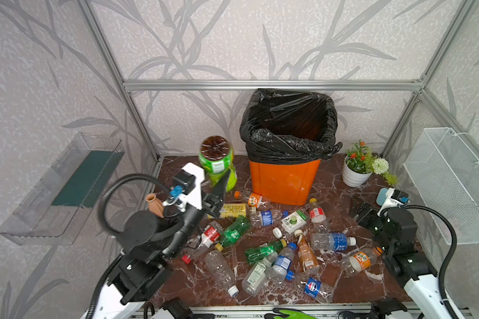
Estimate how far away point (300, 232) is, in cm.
93.6
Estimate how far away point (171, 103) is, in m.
1.04
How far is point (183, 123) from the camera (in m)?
1.13
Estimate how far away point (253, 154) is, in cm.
83.5
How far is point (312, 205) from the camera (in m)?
1.02
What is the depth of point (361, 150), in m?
1.02
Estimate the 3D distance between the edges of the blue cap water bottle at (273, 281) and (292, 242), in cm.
16.1
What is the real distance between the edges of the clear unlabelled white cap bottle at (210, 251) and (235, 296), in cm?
17.3
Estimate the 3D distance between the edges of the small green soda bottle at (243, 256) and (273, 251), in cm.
10.5
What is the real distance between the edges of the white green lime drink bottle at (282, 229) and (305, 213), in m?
0.11
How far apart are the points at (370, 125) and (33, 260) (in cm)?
130.6
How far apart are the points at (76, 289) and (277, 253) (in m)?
0.65
